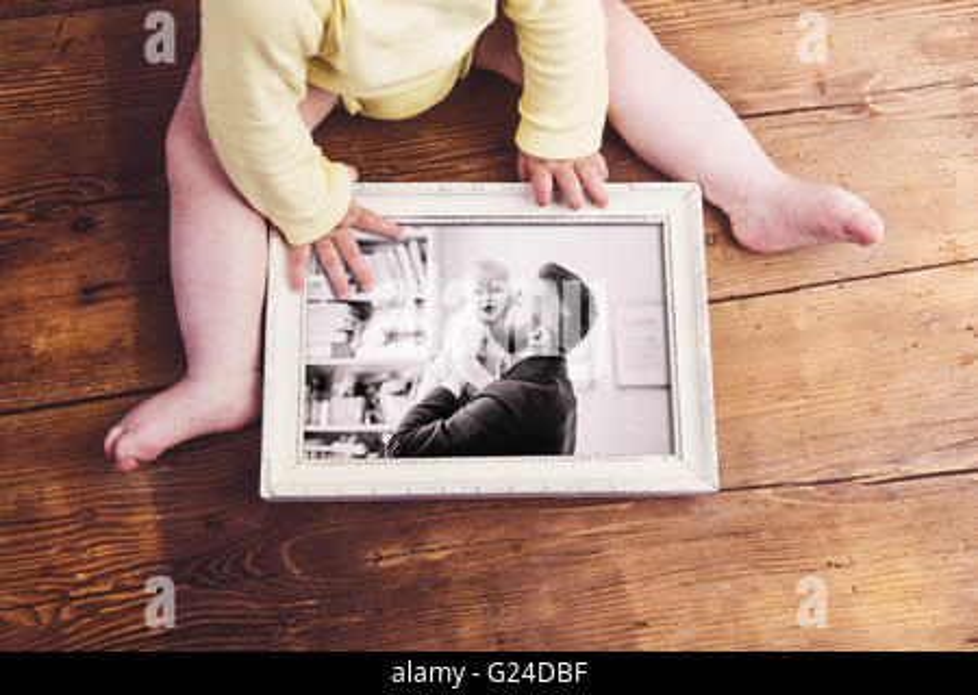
The bigger of the two, the black and white photograph seen at (494, 346) or the white picture frame seen at (500, 470), is the white picture frame.
Lengthwise, the picture frame seen at (405, 339) comes in at around 30.7 centimetres.
The actual distance between the black and white photograph seen at (494, 346) and the picture frame seen at (405, 339) is close to 6.2 centimetres.
